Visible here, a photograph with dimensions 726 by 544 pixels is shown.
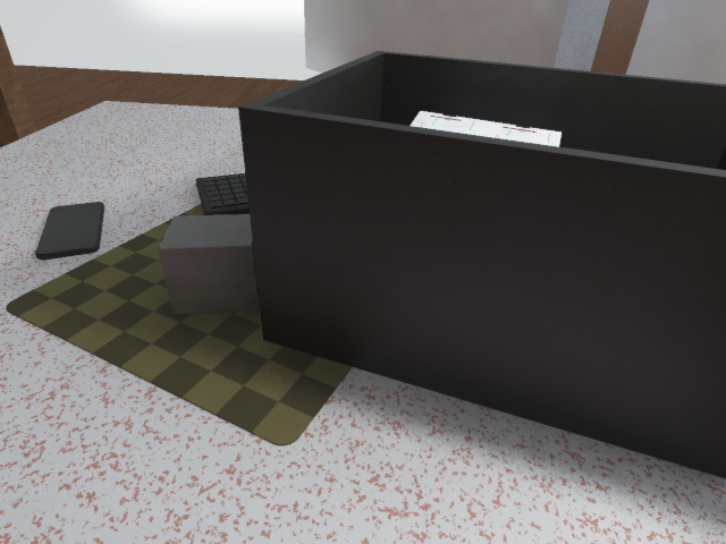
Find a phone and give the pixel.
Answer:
[72, 231]

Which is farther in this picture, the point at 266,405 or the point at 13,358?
the point at 13,358

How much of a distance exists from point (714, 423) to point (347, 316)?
0.905 ft

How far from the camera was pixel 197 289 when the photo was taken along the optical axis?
471mm

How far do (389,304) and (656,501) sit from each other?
23.5cm

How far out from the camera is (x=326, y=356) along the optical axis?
43.7cm

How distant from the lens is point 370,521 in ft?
1.03

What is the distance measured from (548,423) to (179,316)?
1.181ft

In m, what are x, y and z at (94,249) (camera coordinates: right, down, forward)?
(-0.330, -0.027, 0.582)

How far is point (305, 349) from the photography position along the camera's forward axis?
17.43 inches

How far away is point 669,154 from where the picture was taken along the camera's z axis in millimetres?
508

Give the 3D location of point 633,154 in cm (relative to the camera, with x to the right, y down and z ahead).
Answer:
(29.7, -12.9, 52.0)

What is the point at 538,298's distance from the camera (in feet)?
1.08

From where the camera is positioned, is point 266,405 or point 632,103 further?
point 632,103

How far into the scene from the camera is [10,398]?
391 mm

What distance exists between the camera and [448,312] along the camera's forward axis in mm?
362

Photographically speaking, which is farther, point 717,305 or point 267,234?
point 267,234

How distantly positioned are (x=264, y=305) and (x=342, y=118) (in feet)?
0.62
